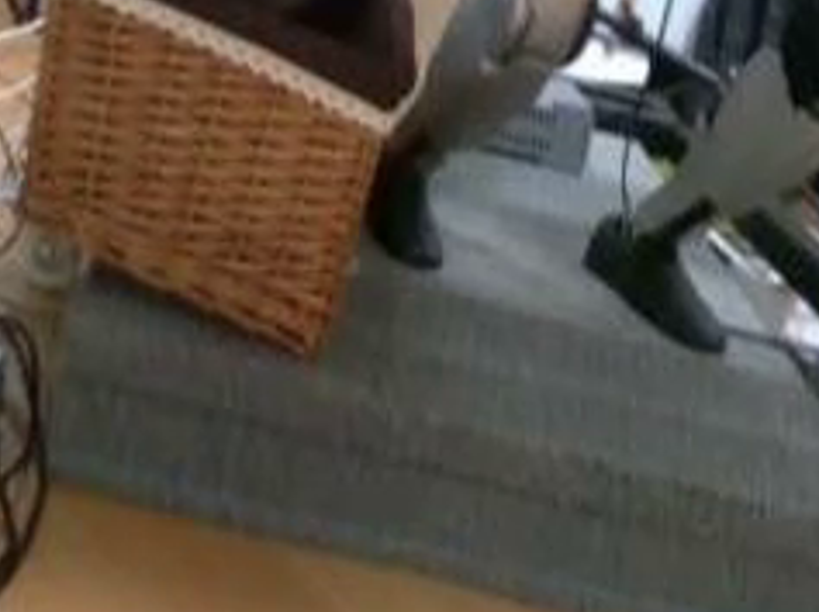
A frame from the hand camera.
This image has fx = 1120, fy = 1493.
How far apart, point to point, are the grey platform at (492,430) and the wicker basket at (202,164) in cm? Answer: 30.3 centimetres
What's the physical length of the wicker basket at (202,164) in cm? Answer: 28.5 centimetres
How far is the grey platform from me, looking through this camera in cm? Answer: 96.7 centimetres
